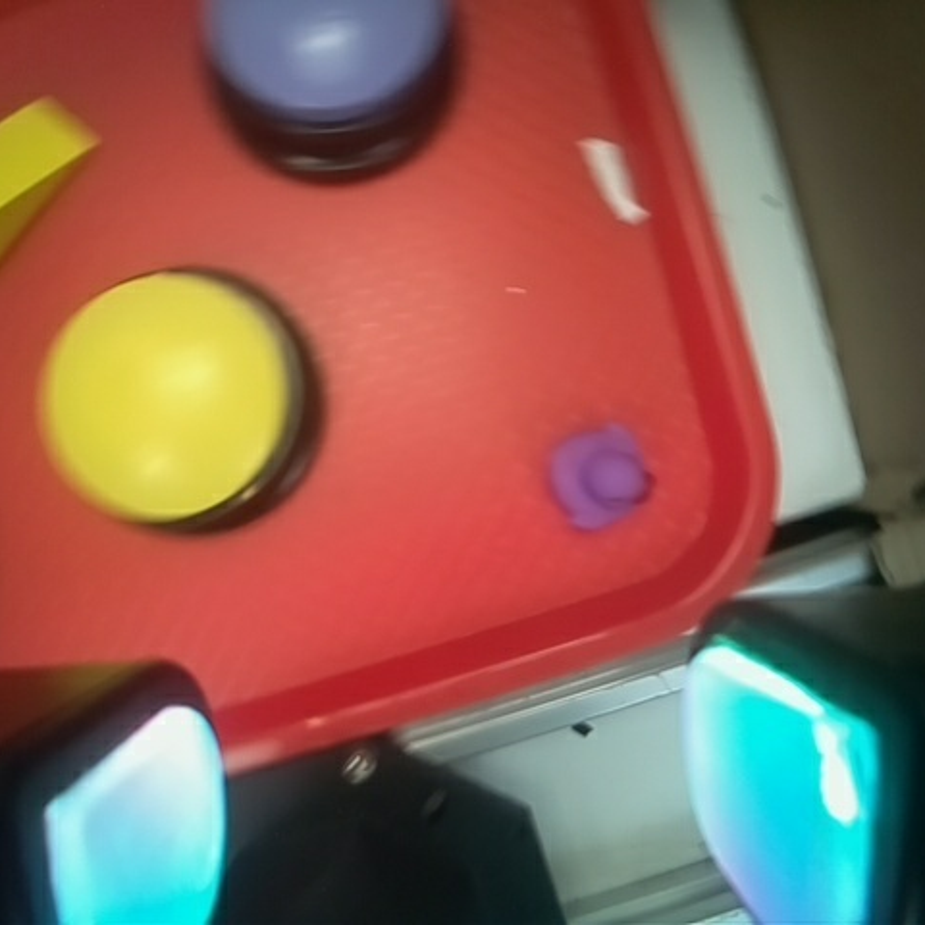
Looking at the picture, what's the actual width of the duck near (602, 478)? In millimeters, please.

31 millimetres

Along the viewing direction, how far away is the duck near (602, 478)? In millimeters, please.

204 millimetres

